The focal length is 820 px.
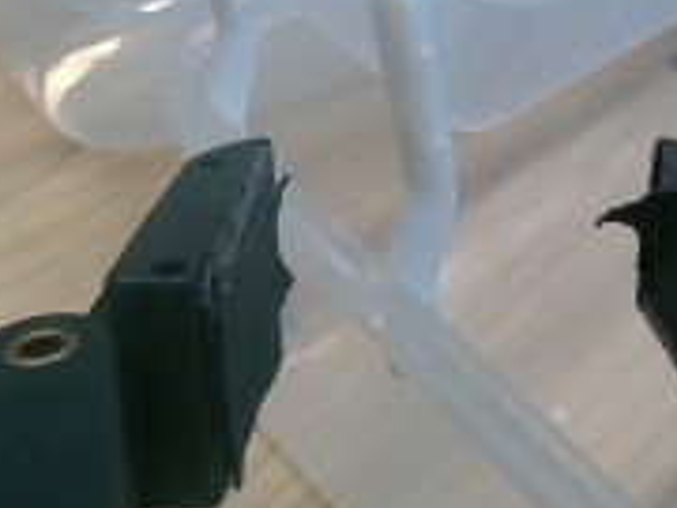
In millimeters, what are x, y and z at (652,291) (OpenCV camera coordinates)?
(43, 5, 108)

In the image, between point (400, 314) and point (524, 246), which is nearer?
point (400, 314)

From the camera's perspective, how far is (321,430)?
0.242 m

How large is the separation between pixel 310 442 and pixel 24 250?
112 mm

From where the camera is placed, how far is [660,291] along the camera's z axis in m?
0.106

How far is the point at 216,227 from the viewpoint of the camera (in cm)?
8.9

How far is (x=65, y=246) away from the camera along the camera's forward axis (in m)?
0.272

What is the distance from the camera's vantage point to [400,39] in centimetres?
13.3

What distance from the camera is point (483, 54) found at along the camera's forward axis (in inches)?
5.35

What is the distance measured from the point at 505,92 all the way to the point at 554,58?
0.039 ft

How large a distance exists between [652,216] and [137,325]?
0.066 metres

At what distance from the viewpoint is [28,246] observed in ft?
0.887

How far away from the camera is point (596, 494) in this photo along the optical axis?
129 millimetres

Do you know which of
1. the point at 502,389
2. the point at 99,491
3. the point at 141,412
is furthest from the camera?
the point at 502,389

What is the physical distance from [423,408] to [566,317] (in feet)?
0.213

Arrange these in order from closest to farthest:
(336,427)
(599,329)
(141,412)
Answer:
(141,412), (336,427), (599,329)

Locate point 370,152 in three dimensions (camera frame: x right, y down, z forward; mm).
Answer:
(13, -40, 319)

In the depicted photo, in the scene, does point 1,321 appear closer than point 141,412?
No

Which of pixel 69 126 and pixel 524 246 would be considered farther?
pixel 524 246

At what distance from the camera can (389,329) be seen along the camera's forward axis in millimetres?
149

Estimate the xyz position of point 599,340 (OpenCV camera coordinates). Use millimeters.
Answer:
(90, 30, 275)

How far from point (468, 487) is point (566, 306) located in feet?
0.261

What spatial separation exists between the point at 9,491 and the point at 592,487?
0.096m
